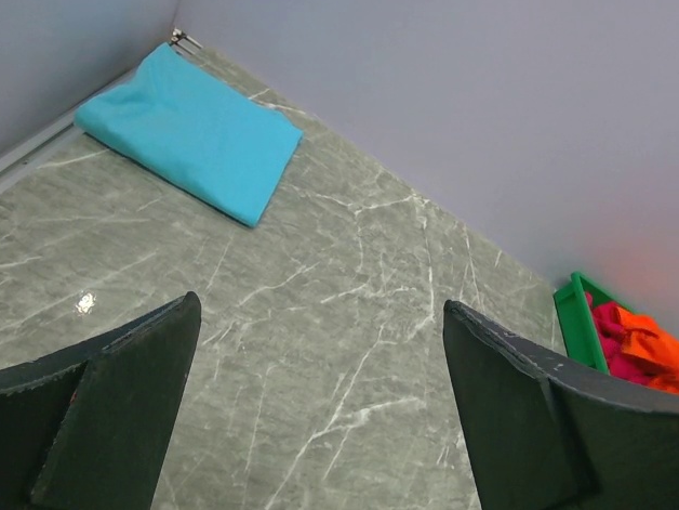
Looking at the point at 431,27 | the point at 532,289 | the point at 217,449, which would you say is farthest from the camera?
the point at 532,289

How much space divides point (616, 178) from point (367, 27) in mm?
462

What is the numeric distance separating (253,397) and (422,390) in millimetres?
212

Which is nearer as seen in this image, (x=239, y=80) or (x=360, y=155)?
(x=239, y=80)

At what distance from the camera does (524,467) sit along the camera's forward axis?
8.4 cm

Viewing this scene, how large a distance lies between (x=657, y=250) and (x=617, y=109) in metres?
0.294

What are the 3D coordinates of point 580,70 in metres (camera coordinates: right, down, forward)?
(0.338, -0.258, 0.591)

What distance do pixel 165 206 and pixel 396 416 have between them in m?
0.332

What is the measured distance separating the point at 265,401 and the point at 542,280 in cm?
64.9

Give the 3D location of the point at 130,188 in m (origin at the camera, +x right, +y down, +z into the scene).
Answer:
(-0.216, -0.068, 0.432)

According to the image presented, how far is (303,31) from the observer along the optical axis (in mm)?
628

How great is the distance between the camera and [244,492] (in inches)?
13.10

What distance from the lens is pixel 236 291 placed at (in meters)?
0.433

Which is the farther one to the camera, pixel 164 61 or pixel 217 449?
pixel 164 61

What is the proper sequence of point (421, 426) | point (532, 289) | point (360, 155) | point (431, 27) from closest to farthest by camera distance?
point (421, 426), point (431, 27), point (360, 155), point (532, 289)

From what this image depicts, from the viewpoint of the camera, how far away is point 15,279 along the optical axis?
328 mm

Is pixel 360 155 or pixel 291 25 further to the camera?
pixel 360 155

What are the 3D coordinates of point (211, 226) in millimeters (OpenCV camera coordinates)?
(-141, -31, 463)

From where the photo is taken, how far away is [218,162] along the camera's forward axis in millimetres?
492

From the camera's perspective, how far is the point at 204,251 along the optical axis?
0.439 meters

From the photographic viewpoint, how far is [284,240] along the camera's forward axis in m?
0.510

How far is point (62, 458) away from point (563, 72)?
70.2 centimetres

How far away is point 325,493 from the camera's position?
1.204 feet
